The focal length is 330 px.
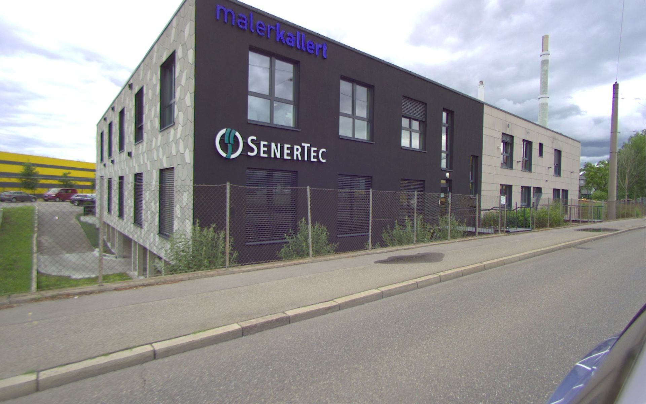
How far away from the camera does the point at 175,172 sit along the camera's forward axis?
36.4ft

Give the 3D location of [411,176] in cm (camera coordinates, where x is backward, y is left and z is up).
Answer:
(-1628, -454, 102)

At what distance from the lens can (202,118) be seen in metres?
9.88

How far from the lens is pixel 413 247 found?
965 centimetres

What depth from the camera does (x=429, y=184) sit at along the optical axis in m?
17.3

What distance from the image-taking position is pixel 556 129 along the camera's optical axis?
2886cm

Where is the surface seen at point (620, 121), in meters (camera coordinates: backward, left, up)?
(-30.48, -27.54, 6.75)

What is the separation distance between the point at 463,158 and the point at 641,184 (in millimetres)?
38975

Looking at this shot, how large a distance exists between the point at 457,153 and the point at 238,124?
13362 millimetres

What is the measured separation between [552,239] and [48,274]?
2189 cm

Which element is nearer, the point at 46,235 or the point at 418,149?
the point at 418,149

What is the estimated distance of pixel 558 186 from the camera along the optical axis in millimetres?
29977

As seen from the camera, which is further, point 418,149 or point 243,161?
point 418,149

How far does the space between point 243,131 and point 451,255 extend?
23.2ft

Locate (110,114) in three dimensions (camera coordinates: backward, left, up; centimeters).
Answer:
(-2351, 1467, 566)

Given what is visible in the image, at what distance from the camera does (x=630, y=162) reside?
3961 centimetres

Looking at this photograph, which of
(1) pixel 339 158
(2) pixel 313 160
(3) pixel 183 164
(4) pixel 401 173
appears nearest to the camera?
(3) pixel 183 164

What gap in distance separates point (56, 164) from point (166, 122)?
66.4 m

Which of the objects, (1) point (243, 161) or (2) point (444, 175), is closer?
(1) point (243, 161)

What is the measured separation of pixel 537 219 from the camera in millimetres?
18744

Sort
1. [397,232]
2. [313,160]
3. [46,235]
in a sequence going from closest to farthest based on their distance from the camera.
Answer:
[397,232] < [313,160] < [46,235]

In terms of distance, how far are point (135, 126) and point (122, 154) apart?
3700 millimetres

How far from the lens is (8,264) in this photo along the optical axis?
14.8 meters
